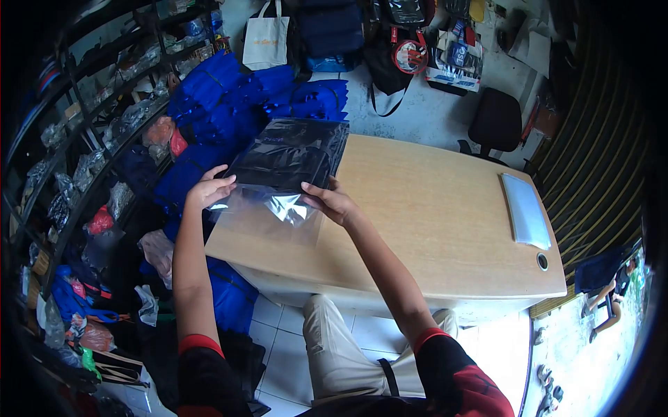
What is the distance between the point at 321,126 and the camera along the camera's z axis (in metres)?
0.66

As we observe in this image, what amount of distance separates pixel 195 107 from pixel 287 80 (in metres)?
0.59

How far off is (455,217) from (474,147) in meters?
1.36

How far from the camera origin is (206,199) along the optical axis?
1.438 feet

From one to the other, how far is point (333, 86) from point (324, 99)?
235 mm

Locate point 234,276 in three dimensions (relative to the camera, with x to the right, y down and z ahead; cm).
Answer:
(-41.7, 24.7, 82.8)

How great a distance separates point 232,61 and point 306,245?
115.6cm

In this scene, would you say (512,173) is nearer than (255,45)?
Yes

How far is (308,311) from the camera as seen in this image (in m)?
0.65

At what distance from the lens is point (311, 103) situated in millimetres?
851

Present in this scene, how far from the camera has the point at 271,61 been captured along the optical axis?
1.08 meters

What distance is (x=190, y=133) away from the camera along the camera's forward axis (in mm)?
993

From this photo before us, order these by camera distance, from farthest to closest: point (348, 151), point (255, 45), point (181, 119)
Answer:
point (255, 45)
point (181, 119)
point (348, 151)

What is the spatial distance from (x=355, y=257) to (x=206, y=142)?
1121 mm

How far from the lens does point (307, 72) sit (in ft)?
4.09

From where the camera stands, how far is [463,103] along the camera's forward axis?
1170 millimetres

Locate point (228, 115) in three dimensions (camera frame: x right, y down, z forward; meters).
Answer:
(-0.596, -0.592, 1.032)

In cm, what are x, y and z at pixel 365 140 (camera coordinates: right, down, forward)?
(12.2, -28.5, 74.5)

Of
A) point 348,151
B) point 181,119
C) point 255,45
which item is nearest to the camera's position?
point 348,151

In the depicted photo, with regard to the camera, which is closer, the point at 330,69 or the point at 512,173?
the point at 512,173

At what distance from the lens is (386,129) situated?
1587mm

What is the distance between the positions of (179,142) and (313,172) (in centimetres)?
102.5
